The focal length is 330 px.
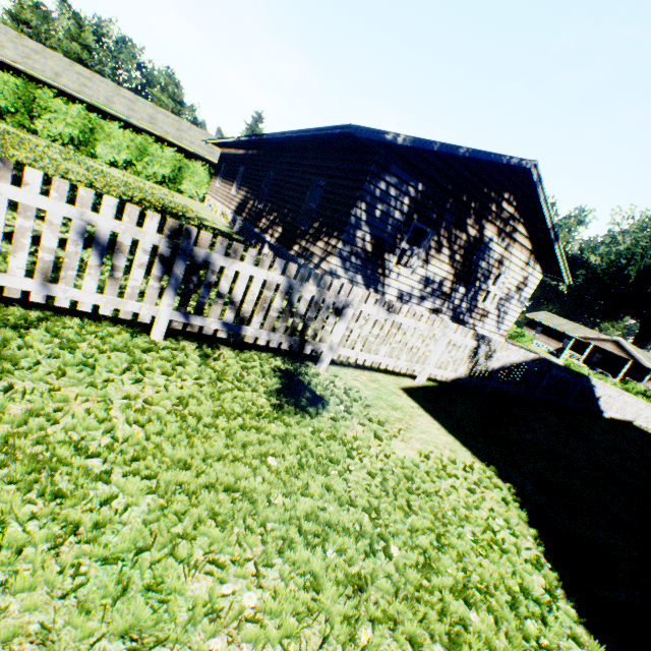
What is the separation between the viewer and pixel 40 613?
1420mm

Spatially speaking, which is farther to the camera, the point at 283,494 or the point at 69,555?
the point at 283,494

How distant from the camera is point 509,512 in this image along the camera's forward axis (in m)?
3.69

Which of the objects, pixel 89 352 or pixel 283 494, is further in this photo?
pixel 89 352

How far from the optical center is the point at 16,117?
19.8 meters

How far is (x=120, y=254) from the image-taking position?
3402 mm

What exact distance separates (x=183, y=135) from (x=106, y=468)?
32.1 meters

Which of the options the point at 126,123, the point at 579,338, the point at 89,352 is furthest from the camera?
the point at 579,338

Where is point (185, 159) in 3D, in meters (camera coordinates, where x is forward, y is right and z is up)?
(27.42, -11.78, 14.01)

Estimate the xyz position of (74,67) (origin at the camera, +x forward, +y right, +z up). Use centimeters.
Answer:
(2503, -1928, 1983)

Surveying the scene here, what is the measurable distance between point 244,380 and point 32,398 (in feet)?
6.32

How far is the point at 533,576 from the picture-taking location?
9.62 feet

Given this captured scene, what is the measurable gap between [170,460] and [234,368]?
170cm

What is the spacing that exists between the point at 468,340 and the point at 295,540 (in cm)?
570

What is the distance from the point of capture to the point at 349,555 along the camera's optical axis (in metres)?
2.31

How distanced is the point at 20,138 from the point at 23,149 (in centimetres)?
409

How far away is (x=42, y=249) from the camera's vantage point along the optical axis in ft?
10.2

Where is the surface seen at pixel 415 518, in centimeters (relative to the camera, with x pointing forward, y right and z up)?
(288, 80, -171)

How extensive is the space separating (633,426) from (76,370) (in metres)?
19.7

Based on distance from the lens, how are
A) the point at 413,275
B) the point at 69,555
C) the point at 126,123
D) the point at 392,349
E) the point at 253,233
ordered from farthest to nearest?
the point at 126,123 → the point at 253,233 → the point at 413,275 → the point at 392,349 → the point at 69,555

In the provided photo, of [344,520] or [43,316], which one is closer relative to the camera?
[344,520]

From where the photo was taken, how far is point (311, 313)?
4793mm

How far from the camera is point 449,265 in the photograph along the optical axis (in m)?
11.3
